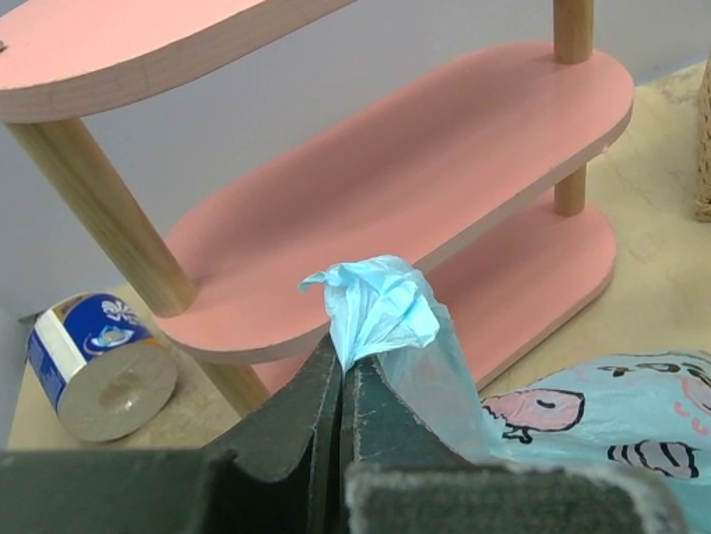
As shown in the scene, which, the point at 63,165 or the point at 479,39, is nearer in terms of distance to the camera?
the point at 63,165

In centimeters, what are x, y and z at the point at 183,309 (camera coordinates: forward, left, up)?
(34.0, 10.5, -2.6)

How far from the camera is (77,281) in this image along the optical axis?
69.2cm

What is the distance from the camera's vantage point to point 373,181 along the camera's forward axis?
385mm

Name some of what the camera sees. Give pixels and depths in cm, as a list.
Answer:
- light-blue patterned plastic bag (650, 436): 23.4 cm
- blue-and-white roll (98, 364): 47.6 cm
- pink three-tier shelf (384, 185): 37.8 cm

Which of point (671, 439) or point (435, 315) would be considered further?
point (671, 439)

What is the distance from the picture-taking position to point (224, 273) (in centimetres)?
35.7

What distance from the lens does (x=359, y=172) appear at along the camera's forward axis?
396 millimetres

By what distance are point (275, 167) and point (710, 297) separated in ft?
1.29

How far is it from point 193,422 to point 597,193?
484 mm

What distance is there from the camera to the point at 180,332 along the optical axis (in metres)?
0.33

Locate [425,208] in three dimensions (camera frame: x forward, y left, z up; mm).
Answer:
(351, -45, 38)

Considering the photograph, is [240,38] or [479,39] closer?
[240,38]

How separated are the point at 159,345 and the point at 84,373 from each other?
6.6 cm

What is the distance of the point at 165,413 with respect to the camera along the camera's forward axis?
53.8 centimetres

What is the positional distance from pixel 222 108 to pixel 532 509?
0.62m

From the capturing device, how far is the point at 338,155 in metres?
0.42

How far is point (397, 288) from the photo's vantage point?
123 mm
